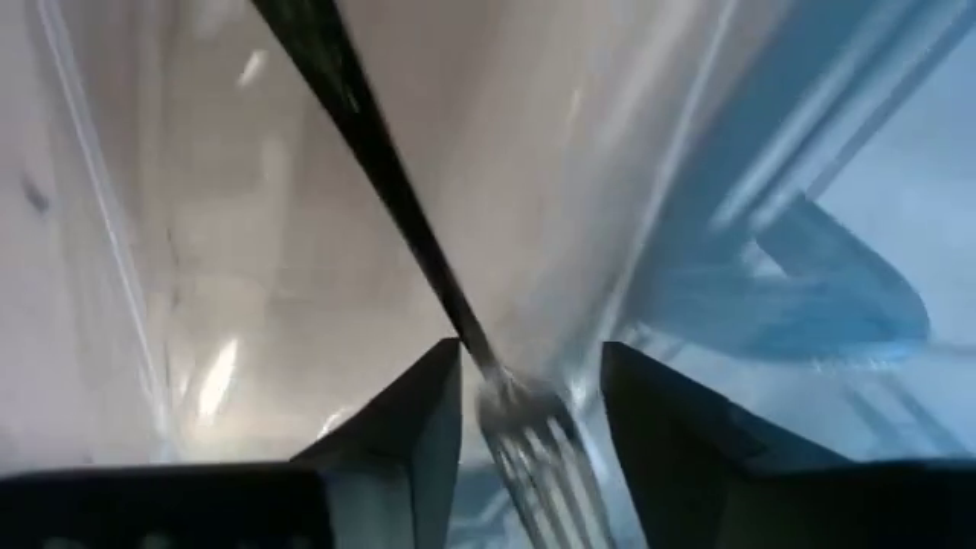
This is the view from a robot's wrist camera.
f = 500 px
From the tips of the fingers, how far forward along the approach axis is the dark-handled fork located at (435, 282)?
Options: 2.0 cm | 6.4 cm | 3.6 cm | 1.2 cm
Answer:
3.6 cm
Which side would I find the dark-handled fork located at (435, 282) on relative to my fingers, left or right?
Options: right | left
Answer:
left
